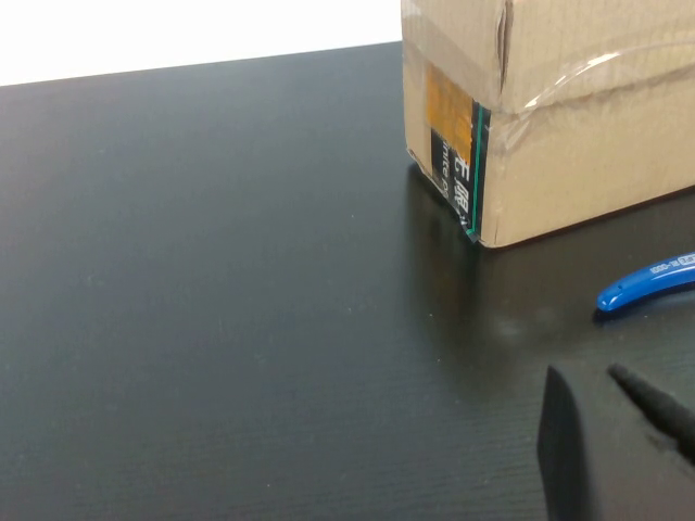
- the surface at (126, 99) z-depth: 20.0 inches.
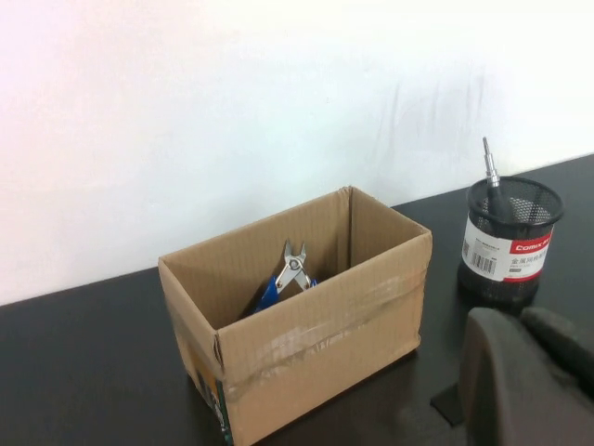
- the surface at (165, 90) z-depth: 21.9 inches.
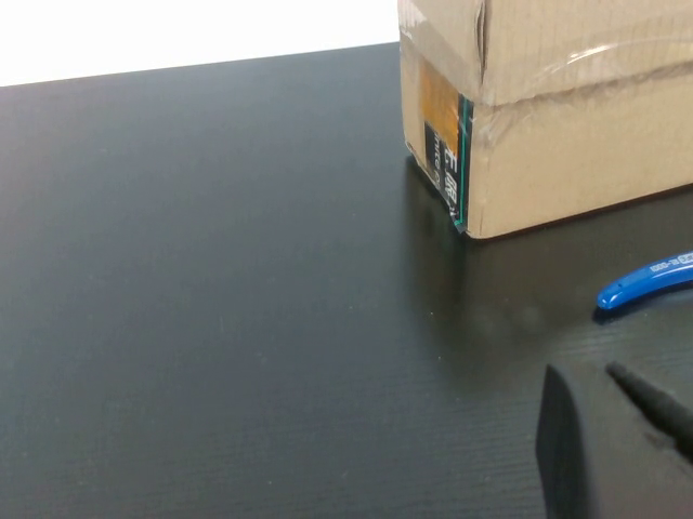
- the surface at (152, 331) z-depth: 12.2 inches.
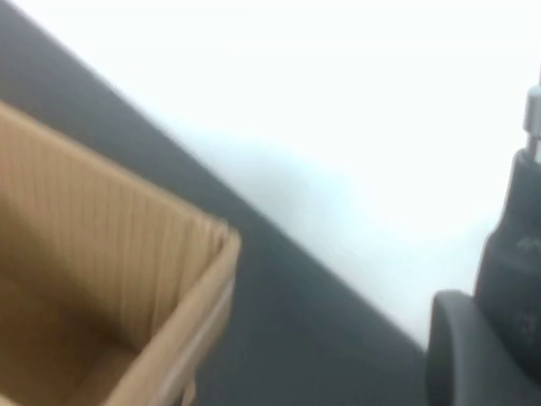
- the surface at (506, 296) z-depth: 4.1 inches.
